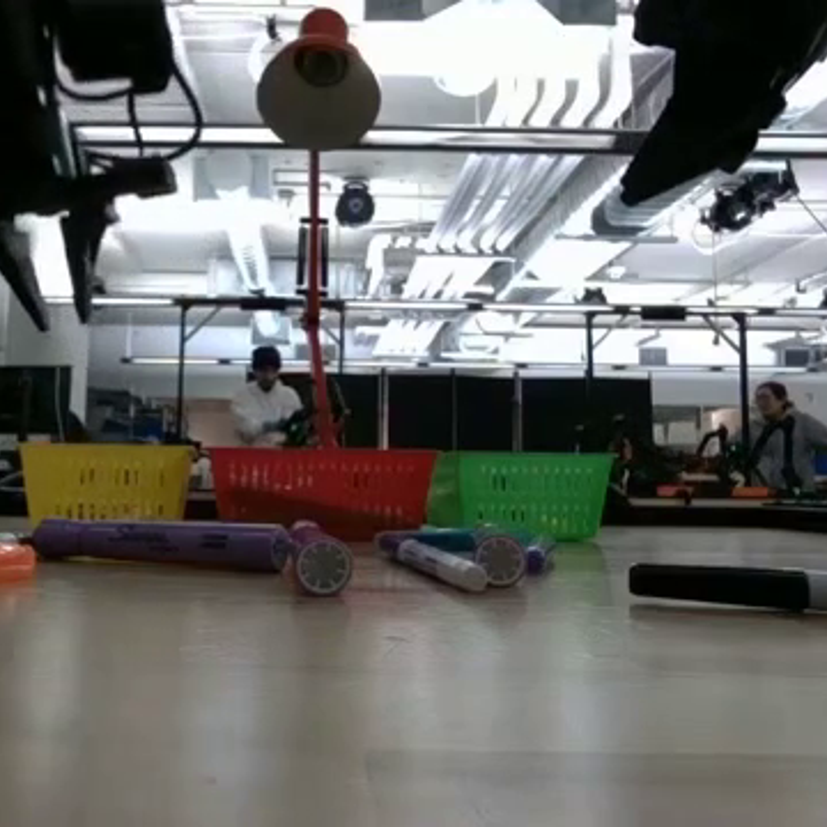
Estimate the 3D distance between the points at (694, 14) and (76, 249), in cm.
38.2
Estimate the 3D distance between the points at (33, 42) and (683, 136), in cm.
40.2
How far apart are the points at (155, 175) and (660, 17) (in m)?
0.334
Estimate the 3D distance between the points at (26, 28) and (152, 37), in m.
0.077
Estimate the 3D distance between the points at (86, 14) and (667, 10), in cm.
36.1
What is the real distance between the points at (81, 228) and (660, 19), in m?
0.391
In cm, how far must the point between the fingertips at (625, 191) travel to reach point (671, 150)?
4.0
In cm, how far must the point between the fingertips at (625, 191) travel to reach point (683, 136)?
4.8
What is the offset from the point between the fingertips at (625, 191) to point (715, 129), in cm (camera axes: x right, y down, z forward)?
3.2, -2.2, -4.9
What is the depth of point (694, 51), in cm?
49.6
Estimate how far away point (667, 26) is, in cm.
48.1
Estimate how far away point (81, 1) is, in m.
0.468
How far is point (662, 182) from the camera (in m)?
0.498
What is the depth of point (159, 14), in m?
0.484
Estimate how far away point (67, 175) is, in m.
0.481
